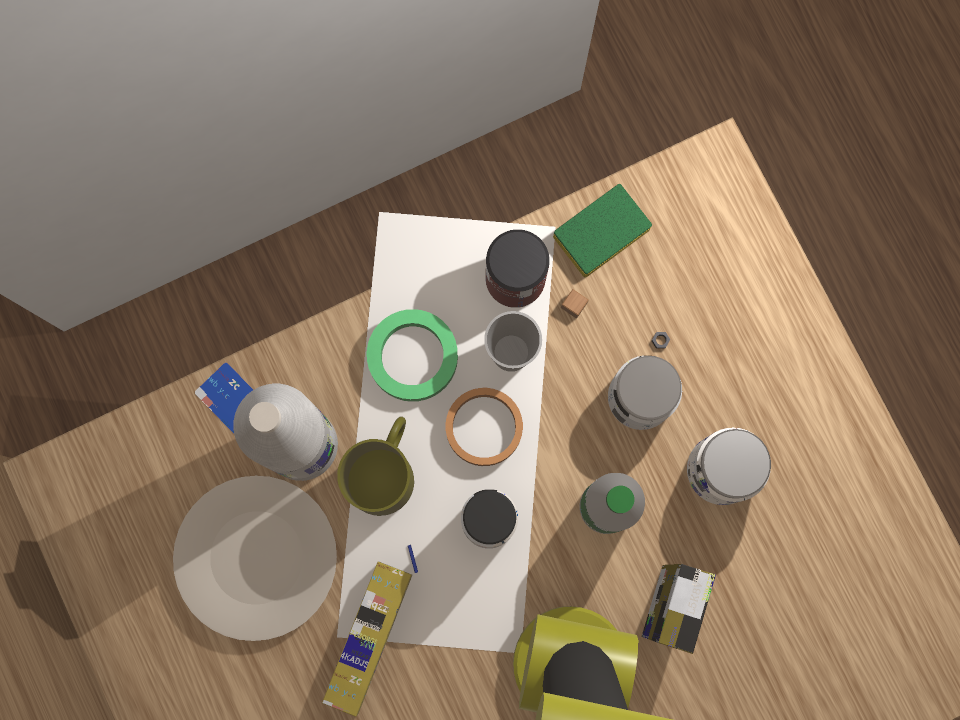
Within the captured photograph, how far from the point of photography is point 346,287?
8.384 ft

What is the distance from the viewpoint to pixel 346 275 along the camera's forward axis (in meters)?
2.559

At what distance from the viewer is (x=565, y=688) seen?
1.334m

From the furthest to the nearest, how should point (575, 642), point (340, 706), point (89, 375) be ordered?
point (89, 375)
point (340, 706)
point (575, 642)

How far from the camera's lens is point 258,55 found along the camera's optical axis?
1810 mm

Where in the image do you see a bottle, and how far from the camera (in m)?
(612, 503), 1.565 m

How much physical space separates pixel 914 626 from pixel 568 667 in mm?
528

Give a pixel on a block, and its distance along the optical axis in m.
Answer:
[574, 303], 1.750 m

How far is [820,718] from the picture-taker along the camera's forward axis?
1.701 m

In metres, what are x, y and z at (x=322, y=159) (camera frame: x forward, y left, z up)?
(2.309, 0.253, 0.322)

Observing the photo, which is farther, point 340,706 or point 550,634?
point 340,706

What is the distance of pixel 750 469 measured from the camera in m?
1.640

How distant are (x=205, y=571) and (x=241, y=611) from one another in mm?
65

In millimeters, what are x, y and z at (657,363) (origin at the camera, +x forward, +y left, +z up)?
(1666, -206, -4)

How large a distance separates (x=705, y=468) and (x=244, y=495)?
1.798 ft

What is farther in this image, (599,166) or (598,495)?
(599,166)

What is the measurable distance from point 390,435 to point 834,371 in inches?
21.77

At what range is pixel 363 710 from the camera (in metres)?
1.702

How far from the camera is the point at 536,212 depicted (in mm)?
1791
